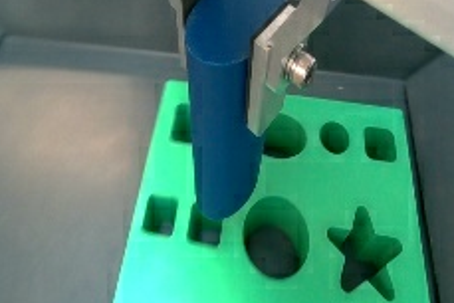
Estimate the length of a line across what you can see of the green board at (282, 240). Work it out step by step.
Real size: about 23.6 cm
Edge pixels: (127, 240), (419, 240)
Apparent size = 419 - 127 = 292 px
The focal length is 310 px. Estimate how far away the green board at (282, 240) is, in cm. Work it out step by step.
Distance = focal length * real size / apparent size = 310 * 23.6 / 292 = 25.1 cm
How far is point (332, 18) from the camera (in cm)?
34.0
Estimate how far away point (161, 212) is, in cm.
29.5
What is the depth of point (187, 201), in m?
0.270
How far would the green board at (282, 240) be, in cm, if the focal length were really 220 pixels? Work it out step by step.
Distance = focal length * real size / apparent size = 220 * 23.6 / 292 = 17.8 cm
